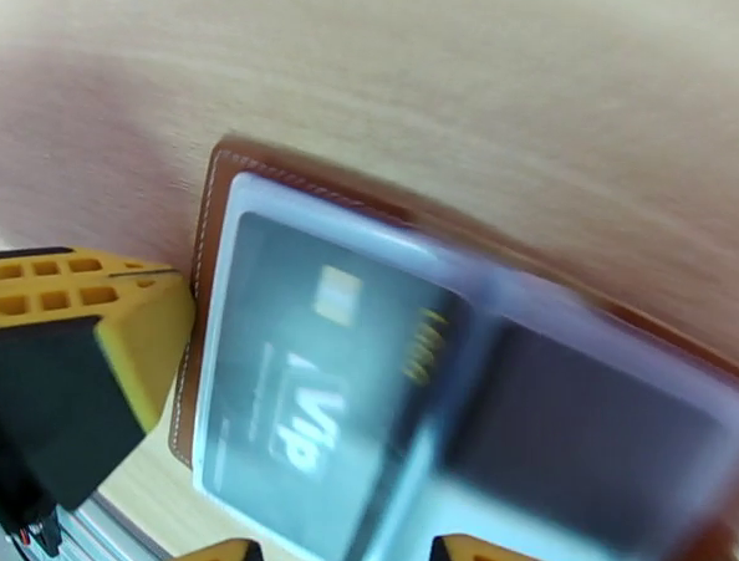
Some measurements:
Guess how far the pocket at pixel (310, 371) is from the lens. 11.7 centimeters
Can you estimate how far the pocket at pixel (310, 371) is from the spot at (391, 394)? 2.0 centimeters
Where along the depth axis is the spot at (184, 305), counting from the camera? 13.7 centimeters
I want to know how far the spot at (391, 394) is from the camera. 11.0 centimeters
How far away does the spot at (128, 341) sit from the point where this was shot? 11.0 centimeters
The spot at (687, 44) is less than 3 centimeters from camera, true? no
